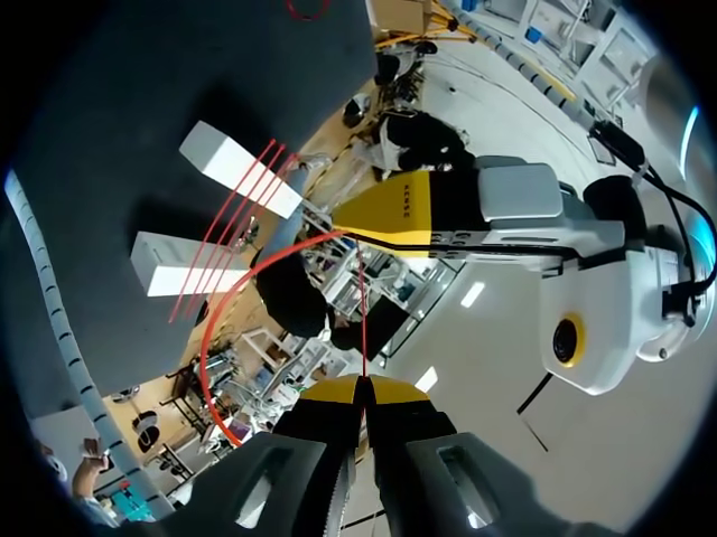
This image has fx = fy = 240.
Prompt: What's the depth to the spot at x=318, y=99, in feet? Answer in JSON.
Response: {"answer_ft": 1.4}

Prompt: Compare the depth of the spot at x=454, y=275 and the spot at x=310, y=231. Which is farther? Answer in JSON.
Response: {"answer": "spot at x=454, y=275"}

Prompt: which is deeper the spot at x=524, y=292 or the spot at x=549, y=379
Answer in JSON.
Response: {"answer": "spot at x=524, y=292"}

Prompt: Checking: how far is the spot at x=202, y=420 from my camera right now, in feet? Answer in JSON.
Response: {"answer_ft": 6.5}

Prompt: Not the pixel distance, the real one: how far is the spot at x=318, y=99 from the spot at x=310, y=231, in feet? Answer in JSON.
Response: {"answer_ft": 7.6}

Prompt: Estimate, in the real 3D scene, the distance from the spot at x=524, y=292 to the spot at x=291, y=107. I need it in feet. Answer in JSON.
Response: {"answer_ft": 10.8}

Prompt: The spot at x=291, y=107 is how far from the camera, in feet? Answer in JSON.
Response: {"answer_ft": 1.3}

